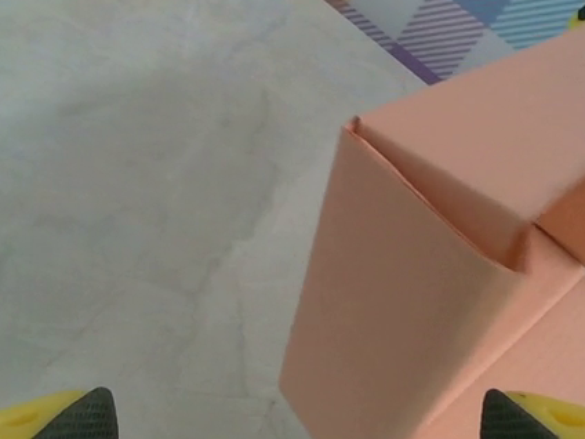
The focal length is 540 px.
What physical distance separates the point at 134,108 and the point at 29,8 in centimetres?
12.5

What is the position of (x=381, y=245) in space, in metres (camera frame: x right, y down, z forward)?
(0.018, 0.005, 0.110)

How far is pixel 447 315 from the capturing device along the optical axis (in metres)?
0.101

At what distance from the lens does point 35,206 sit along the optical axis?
32.6 centimetres

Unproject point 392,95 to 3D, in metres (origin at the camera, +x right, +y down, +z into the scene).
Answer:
(0.114, -0.140, 0.615)

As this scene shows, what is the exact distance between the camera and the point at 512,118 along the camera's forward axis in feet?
0.361

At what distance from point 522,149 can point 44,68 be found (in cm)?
38.9

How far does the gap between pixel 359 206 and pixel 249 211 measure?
29.6cm

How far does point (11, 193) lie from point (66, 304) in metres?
0.081

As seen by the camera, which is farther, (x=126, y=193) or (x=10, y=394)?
(x=126, y=193)

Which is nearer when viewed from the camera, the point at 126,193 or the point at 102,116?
the point at 126,193

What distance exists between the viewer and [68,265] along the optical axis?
0.313 metres

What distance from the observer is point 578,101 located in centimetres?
11.9

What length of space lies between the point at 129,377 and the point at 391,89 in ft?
1.498

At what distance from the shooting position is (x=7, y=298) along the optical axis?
0.286m

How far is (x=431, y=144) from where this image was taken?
0.101 metres

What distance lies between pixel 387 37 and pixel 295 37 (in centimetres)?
20.5

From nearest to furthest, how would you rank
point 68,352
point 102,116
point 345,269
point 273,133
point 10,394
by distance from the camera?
point 345,269 → point 10,394 → point 68,352 → point 102,116 → point 273,133

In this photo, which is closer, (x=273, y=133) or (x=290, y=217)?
(x=290, y=217)

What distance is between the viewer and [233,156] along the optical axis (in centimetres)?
43.4

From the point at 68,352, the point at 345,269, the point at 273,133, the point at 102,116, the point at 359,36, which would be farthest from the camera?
the point at 359,36

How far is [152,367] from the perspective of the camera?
29.9cm

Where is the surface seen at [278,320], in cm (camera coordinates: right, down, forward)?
(-0.9, 6.6, 35.6)
